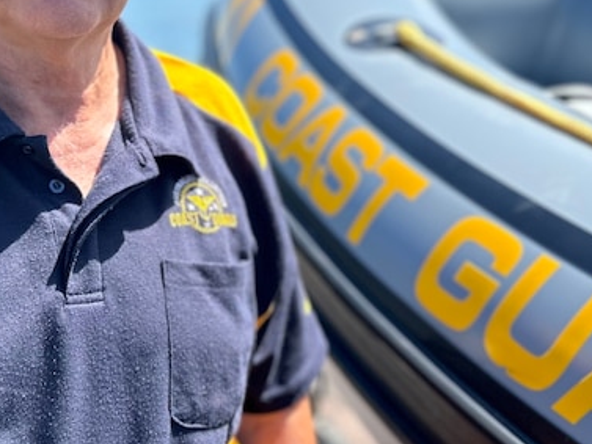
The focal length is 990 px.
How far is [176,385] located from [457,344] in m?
0.75

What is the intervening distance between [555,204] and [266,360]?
61 centimetres

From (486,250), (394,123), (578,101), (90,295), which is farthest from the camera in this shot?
(578,101)

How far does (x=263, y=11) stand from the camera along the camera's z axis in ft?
8.64

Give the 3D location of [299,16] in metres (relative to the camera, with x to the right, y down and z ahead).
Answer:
(0.01, -0.52, 2.48)

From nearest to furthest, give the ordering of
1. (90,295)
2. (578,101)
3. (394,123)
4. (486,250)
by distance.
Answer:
(90,295), (486,250), (394,123), (578,101)

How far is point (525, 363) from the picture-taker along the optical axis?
1.55m

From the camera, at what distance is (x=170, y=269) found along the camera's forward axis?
105 centimetres

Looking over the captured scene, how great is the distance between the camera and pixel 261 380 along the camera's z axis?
4.26ft

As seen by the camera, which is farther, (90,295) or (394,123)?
(394,123)

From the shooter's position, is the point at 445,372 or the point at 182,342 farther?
the point at 445,372

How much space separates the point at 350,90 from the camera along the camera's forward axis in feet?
7.01

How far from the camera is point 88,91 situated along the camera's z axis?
1093 mm

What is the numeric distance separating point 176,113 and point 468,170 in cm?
77

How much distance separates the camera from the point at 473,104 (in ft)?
6.33

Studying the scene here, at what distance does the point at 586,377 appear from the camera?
1460mm

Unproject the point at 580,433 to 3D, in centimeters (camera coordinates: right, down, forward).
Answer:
(40, 30, 144)

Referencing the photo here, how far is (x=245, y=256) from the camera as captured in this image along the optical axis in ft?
3.85

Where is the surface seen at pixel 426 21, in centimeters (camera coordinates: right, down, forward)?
(30, -47, 231)

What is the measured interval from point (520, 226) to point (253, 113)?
3.04 feet

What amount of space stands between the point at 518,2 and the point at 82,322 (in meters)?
2.57

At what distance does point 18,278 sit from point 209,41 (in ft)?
7.53

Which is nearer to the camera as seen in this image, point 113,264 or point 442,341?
point 113,264
